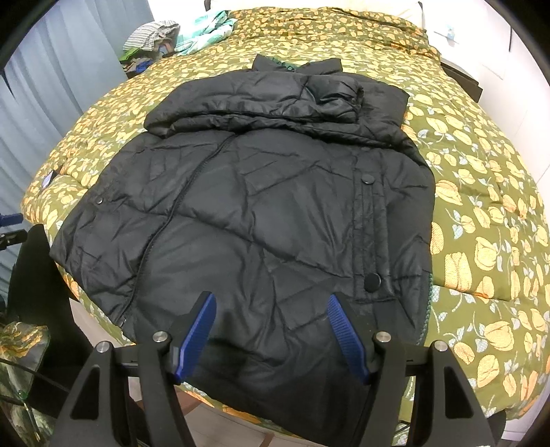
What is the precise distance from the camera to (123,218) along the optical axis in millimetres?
214

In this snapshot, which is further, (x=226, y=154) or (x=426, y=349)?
(x=226, y=154)

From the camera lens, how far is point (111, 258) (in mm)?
181

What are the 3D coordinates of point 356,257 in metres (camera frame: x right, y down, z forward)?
(0.072, 0.015, 0.172)

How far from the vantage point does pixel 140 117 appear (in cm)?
42.5

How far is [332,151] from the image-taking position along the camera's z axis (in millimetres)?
239

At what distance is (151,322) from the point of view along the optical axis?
148 mm

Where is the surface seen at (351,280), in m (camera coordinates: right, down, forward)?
(0.064, 0.033, 0.162)

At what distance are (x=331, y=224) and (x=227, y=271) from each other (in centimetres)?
10.1

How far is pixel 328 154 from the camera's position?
0.765 feet

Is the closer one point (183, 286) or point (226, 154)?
point (183, 286)

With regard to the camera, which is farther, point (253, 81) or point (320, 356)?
point (253, 81)

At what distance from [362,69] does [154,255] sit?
2.141 feet

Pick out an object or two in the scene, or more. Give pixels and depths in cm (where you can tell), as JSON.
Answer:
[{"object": "teal striped cloth", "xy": [203, 31]}, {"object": "black quilted puffer jacket", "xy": [261, 213], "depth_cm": 19.4}, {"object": "dark bedside table", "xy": [461, 79]}, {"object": "curtain", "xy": [51, 79]}]

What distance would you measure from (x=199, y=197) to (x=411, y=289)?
0.679 ft

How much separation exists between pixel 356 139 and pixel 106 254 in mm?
333

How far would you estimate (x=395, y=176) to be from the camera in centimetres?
20.1

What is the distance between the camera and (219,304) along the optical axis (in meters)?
0.145
